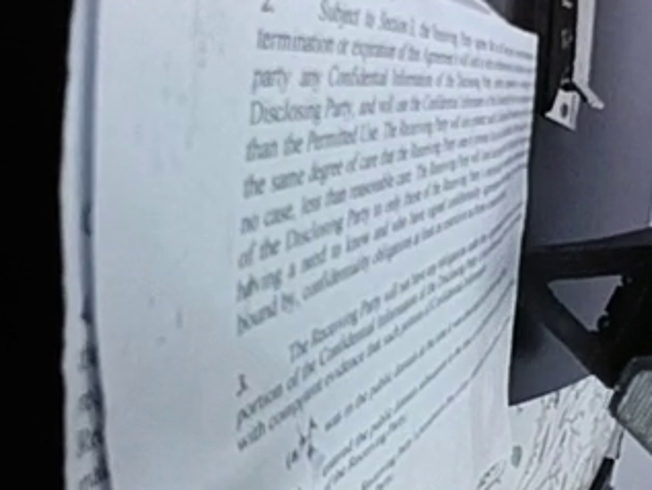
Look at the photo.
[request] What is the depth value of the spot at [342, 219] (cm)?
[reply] 13.2cm
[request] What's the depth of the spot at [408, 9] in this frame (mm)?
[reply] 149mm
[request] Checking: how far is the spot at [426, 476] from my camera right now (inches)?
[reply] 7.8in
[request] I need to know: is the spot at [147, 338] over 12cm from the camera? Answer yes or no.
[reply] No
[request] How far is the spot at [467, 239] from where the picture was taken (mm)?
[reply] 196mm
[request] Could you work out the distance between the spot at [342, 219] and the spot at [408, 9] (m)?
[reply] 0.053m
